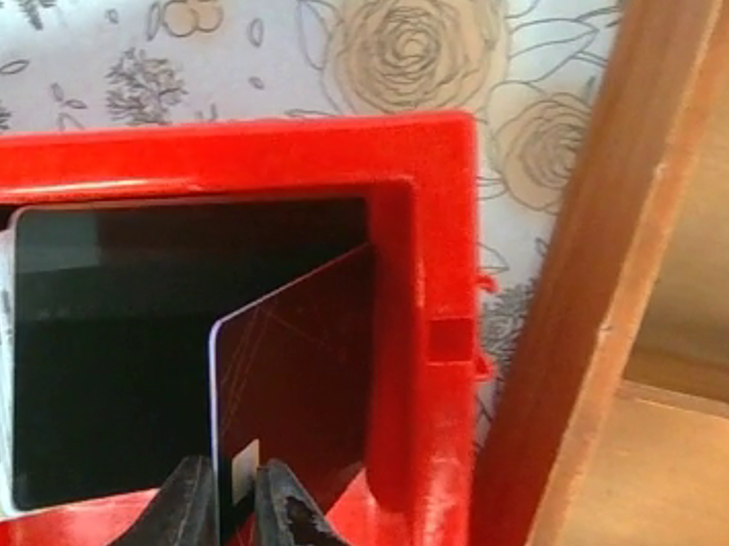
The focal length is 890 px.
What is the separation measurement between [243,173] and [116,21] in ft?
0.29

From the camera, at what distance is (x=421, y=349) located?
0.476 ft

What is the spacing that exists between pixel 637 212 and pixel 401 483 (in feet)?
0.22

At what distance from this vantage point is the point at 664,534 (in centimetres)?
23.4

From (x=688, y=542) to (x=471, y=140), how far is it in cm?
14.8

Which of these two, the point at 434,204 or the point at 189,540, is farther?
the point at 434,204

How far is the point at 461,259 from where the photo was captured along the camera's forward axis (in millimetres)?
142

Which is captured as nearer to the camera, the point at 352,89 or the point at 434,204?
the point at 434,204

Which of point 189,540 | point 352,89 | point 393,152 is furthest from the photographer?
point 352,89

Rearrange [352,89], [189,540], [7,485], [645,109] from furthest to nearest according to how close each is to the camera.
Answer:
[352,89] → [645,109] → [7,485] → [189,540]

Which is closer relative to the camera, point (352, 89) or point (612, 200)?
point (612, 200)

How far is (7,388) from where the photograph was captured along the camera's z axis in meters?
0.15

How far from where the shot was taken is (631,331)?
0.18 meters

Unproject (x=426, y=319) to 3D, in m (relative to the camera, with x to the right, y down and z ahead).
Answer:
(0.009, 0.008, 0.144)

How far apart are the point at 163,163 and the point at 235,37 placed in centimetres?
8.1

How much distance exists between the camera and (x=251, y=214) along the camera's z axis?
0.16m

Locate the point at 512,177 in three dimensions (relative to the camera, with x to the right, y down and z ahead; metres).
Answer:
(0.033, -0.022, 0.217)

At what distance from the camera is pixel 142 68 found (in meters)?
0.21

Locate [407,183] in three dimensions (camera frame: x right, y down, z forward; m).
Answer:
(0.006, -0.013, 0.139)

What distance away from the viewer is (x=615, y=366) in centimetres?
17.8

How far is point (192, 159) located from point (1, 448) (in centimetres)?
6.8

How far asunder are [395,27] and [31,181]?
0.10 metres

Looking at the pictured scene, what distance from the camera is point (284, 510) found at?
0.11 meters
